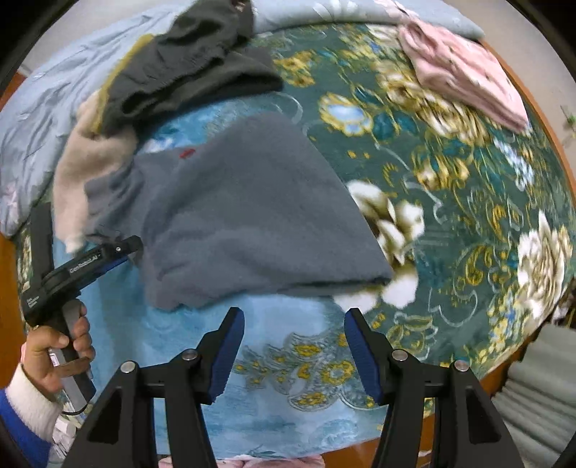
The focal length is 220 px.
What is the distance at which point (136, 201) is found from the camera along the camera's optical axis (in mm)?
284

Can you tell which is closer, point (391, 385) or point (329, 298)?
point (391, 385)

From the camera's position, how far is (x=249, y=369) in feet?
0.837

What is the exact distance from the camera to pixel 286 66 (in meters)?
0.308

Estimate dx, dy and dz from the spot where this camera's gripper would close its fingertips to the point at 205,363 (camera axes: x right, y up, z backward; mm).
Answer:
(-32, -5, 61)

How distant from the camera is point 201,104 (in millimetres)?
303

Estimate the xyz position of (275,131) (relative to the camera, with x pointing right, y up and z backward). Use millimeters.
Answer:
(-17, 129, -220)

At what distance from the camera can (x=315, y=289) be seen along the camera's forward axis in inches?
10.05

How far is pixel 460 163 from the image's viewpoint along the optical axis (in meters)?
0.247

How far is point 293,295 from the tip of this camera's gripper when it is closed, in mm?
130

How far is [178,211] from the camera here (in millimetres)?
259

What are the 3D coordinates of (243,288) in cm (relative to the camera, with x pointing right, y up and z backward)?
(-5.7, -4.8, -25.8)

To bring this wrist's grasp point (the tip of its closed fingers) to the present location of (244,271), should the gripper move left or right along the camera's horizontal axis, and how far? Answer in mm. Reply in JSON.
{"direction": "left", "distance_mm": 55}

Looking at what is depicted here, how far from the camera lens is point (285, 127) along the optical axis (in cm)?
22.1

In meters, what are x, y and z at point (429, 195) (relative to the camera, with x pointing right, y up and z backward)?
(0.186, 0.072, -0.253)

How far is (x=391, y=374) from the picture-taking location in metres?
0.067

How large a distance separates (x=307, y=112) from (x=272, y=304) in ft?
0.902

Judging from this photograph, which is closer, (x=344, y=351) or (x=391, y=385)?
(x=391, y=385)

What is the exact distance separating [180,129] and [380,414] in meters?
0.544

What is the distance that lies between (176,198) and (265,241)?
0.427 ft

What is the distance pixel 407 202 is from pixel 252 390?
0.323 metres

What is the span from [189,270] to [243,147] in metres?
0.161

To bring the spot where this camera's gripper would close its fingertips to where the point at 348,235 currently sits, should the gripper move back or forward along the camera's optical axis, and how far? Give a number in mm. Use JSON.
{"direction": "forward", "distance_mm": 104}

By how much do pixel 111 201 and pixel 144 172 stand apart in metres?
0.081
